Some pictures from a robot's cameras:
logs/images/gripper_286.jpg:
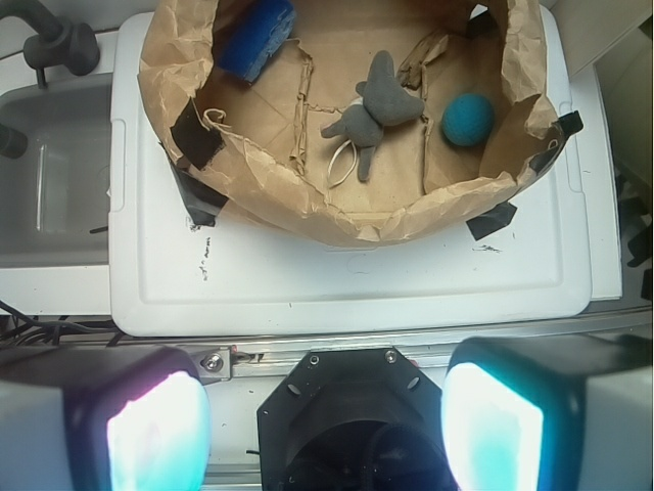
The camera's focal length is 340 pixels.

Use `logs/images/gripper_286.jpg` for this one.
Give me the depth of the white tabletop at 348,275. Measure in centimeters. 28.2 cm
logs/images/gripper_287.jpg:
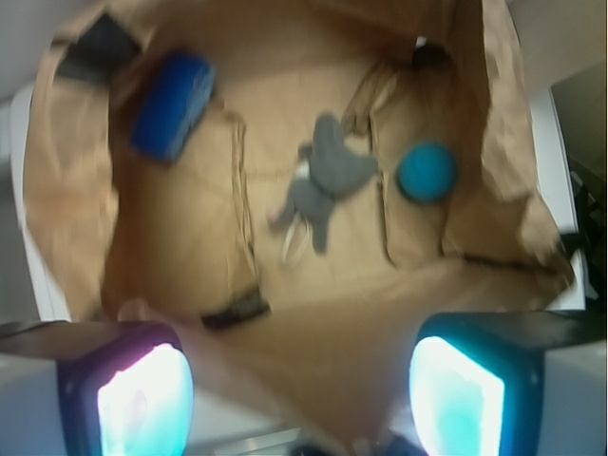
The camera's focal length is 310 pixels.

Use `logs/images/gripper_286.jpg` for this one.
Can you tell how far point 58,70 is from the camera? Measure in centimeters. 30.3 cm
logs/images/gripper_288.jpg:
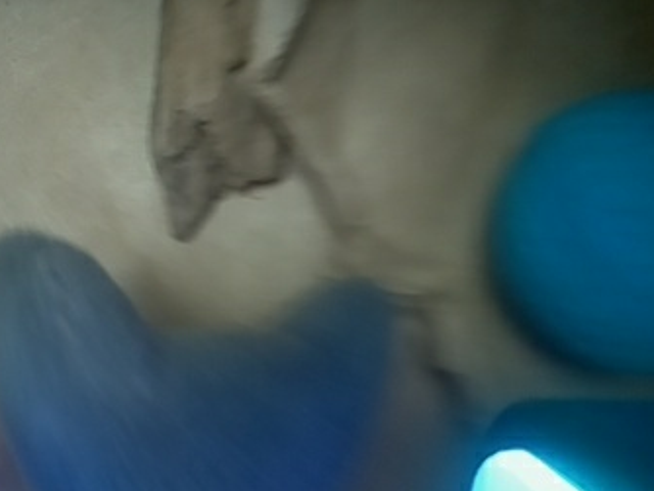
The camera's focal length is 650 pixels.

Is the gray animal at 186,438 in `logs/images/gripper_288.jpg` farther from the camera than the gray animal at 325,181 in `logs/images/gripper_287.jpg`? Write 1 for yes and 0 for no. 0
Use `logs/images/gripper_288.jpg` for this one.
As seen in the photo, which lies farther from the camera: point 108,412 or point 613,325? point 613,325
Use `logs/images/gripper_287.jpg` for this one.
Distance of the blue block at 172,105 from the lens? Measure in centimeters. 20.1 cm
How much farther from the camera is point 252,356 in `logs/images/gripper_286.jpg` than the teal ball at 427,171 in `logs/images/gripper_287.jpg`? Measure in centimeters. 6.5 cm
